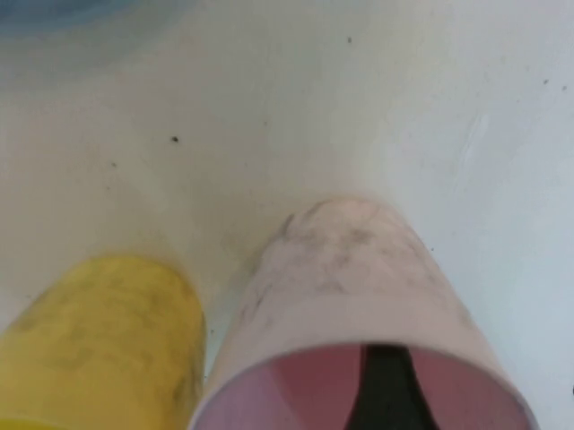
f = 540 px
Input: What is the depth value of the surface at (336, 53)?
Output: 16.1 cm
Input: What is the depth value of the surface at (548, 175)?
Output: 17.4 cm
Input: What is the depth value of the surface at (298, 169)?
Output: 18.0 cm
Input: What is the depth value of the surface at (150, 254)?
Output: 19.9 cm
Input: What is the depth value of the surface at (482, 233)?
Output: 18.5 cm
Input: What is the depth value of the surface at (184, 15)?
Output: 15.8 cm
